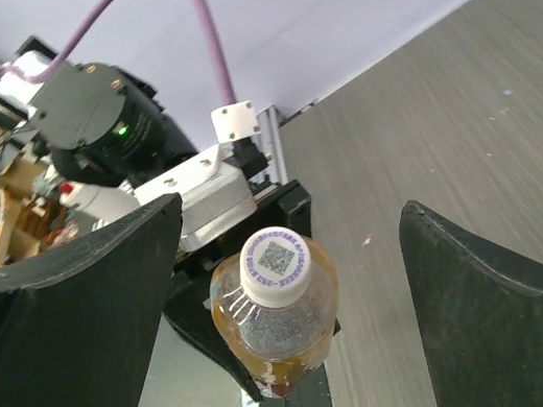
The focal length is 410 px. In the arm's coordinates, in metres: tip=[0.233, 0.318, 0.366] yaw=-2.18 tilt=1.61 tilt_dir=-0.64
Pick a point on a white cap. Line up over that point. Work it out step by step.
White cap: pixel (275, 265)
Spot straight below the gripper: (506, 394)
Error right in the image ≈ -0.021 m
Error up in the image ≈ -0.008 m (as if seen from straight overhead; perspective puts the point's pixel above the landing spot)
Image right, in the arm's axes = (cos(yaw), sin(yaw)) = (cos(-2.18), sin(-2.18)) = (-0.572, -0.820)
Image up, in the arm's axes = (-sin(yaw), cos(yaw)) = (0.820, -0.572)
Move = error right × image right + error up × image up = -0.021 × (-0.572, -0.820) + (-0.008) × (0.820, -0.572) = (0.005, 0.022) m
Goal = tip + move = (0.233, 0.318) + (0.005, 0.022) = (0.238, 0.340) m
Length of the move = √(0.005² + 0.022²) = 0.023 m
Already lined up (within 0.02 m)? 0.023 ≥ 0.02, so no
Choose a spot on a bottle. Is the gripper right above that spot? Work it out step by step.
Bottle: pixel (275, 291)
Spot straight below the gripper: (506, 394)
Error right in the image ≈ -0.023 m
Error up in the image ≈ -0.017 m (as if seen from straight overhead; perspective puts the point's pixel above the landing spot)
Image right, in the arm's axes = (cos(yaw), sin(yaw)) = (cos(-2.18), sin(-2.18)) = (-0.572, -0.820)
Image up, in the arm's axes = (-sin(yaw), cos(yaw)) = (0.820, -0.572)
Move = error right × image right + error up × image up = -0.023 × (-0.572, -0.820) + (-0.017) × (0.820, -0.572) = (-0.001, 0.029) m
Goal = tip + move = (0.233, 0.318) + (-0.001, 0.029) = (0.232, 0.347) m
Length of the move = √((-0.001)² + 0.029²) = 0.029 m
Lined up (within 0.02 m)? 0.029 ≥ 0.02, so no
